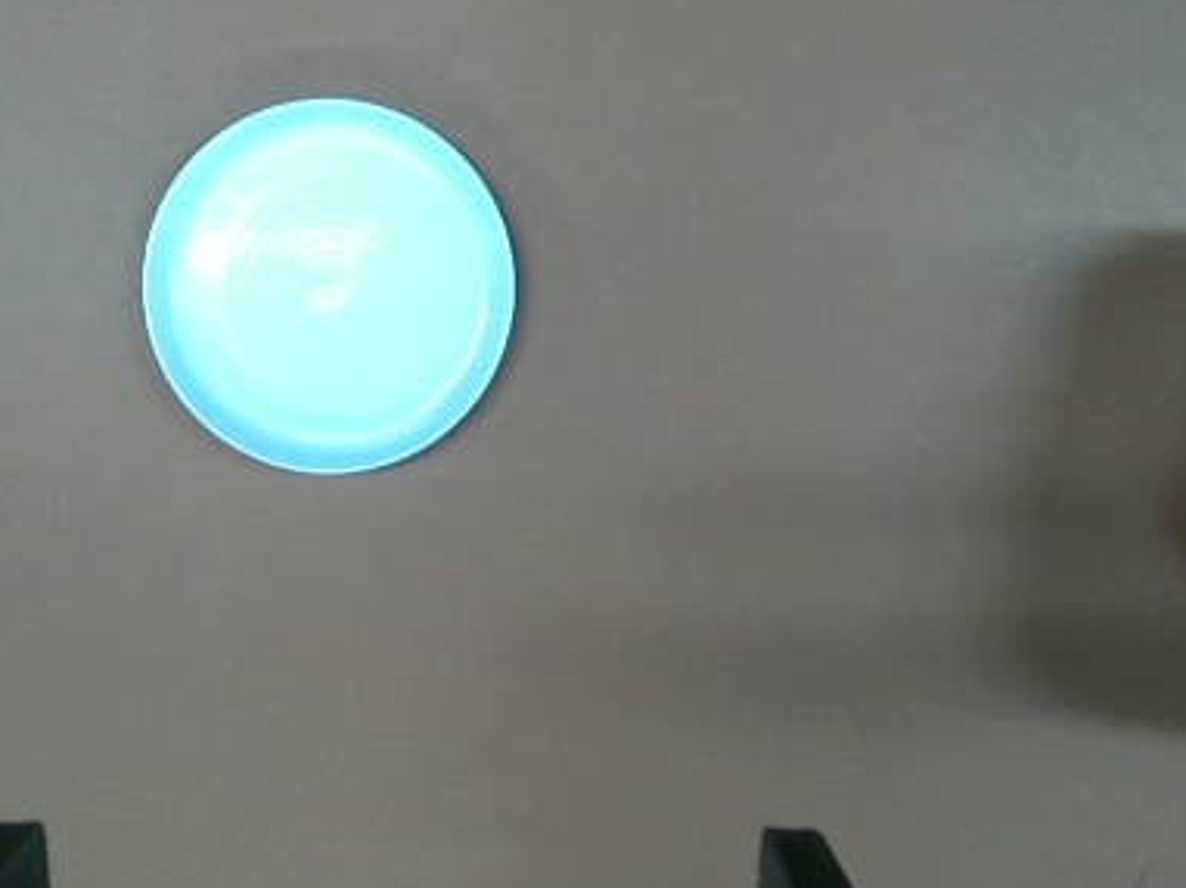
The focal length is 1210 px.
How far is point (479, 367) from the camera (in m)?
0.606
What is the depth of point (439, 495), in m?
0.625
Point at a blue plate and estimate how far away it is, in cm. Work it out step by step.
Location: (327, 256)
Endpoints: (329, 100), (329, 473)
Size in pixels = 473 − 100 = 373 px
Actual size ≈ 18.6 cm
Depth = focal length × actual size / size in pixels = 1210 × 18.6 / 373 = 60.3 cm
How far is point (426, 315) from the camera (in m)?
0.612
